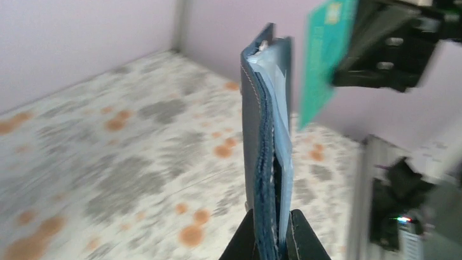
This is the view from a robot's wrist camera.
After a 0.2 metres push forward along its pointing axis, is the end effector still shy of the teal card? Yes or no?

no

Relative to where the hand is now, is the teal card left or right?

Right, as far as I can tell.

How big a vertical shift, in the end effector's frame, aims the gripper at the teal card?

Roughly 0.061 metres up.

